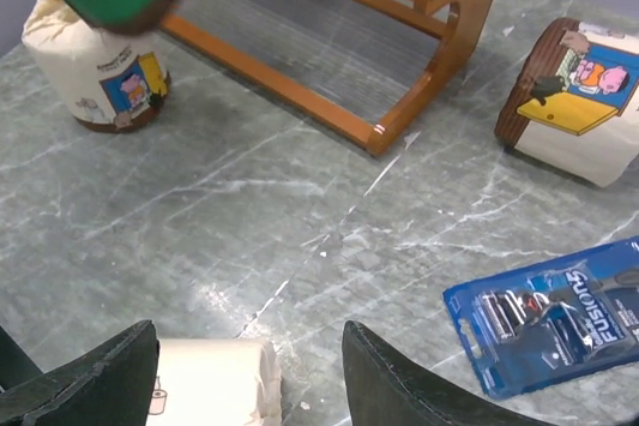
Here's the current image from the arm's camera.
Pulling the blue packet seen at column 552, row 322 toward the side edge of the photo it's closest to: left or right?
right

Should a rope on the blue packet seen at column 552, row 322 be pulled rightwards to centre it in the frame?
no

